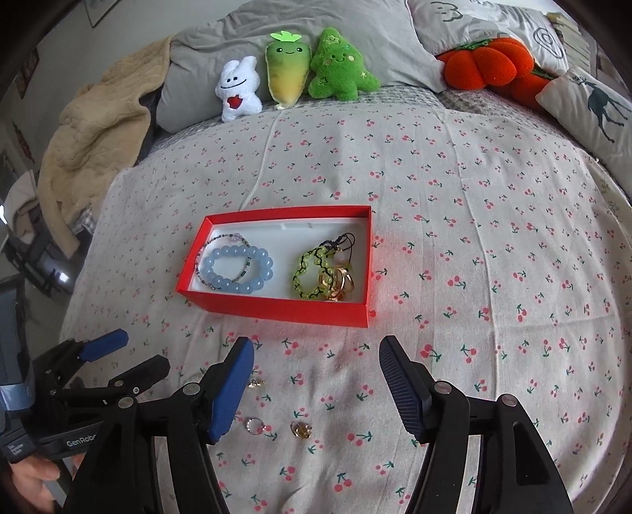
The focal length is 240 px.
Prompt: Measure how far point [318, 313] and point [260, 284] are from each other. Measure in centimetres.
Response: 5.7 centimetres.

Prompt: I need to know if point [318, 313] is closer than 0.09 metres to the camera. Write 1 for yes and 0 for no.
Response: 0

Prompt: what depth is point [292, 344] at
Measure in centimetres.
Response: 21.1 centimetres.

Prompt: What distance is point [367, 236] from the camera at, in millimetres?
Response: 204 millimetres.

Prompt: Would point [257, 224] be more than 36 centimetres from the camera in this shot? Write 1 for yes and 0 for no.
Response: 0

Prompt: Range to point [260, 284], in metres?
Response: 0.208 metres.

